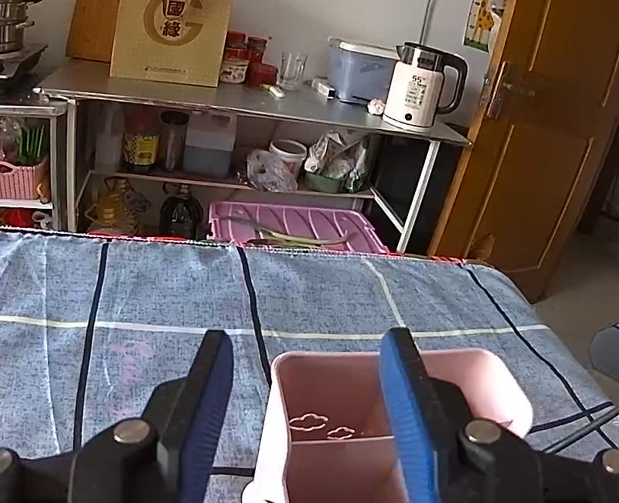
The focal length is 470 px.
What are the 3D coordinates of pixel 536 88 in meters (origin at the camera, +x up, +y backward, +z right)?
(0.509, -1.311, 0.730)

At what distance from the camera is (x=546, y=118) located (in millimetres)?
1397

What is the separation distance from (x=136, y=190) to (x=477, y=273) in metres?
1.211

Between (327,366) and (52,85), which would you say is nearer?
(327,366)

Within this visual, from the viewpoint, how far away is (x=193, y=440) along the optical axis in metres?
0.082

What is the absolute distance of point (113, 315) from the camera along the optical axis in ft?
1.382

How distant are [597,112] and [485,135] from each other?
0.611 meters

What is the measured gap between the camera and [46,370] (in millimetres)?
344

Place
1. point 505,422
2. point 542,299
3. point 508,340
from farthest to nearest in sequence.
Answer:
1. point 542,299
2. point 508,340
3. point 505,422

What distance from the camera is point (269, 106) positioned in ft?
3.857

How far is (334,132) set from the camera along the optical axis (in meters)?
1.470

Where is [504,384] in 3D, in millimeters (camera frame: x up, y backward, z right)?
(-84, -266, 121)

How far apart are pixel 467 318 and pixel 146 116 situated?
1.131 m

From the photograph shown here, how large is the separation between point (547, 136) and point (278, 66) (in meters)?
0.962

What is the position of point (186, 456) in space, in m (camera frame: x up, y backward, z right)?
(-0.037, -0.076, -0.022)

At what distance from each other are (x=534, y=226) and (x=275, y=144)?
3.415 ft

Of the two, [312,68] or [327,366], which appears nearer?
[327,366]

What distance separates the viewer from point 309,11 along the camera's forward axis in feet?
4.655

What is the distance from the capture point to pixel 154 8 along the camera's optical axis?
3.479 ft

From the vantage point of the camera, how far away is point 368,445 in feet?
0.752

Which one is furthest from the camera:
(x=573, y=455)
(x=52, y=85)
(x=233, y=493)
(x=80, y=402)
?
(x=52, y=85)

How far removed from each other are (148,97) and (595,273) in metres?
2.625

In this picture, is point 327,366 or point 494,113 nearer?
point 327,366
